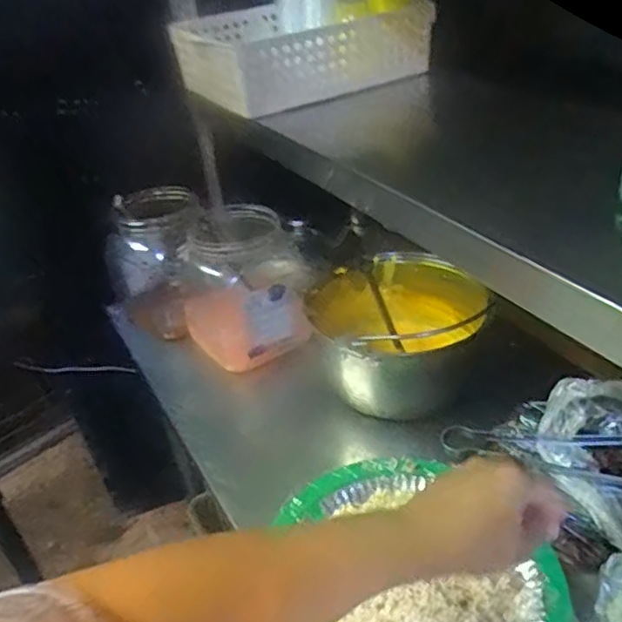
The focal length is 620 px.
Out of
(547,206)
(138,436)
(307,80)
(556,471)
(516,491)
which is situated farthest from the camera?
(138,436)

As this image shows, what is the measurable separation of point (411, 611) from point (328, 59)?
0.597m

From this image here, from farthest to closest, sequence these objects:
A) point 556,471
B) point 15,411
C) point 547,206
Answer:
point 15,411, point 547,206, point 556,471

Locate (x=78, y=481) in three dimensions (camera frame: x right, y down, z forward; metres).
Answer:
(-0.660, 0.484, 1.760)

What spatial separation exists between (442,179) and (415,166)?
0.139 feet

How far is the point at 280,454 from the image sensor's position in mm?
801

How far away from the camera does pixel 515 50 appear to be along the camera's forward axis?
2.627ft

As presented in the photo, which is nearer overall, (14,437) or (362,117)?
(362,117)

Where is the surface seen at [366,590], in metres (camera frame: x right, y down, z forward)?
(0.033, 0.166, 0.369)

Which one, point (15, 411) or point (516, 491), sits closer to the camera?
point (516, 491)

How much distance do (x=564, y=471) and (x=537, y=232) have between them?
365mm

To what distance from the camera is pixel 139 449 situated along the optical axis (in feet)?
4.595

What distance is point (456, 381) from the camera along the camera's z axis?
29.38 inches

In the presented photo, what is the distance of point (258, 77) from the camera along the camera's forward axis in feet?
2.312

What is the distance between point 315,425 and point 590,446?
0.326 m

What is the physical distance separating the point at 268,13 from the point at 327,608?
2.558 ft

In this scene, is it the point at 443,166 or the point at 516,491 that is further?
the point at 443,166

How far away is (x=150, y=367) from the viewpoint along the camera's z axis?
874 millimetres

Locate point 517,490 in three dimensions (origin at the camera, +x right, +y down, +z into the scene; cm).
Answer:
(13.8, 11.9, 41.6)

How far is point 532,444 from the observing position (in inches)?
24.42

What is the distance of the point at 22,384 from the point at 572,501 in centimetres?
151.3

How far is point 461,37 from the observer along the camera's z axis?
80.5 cm

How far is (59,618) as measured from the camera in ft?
0.906
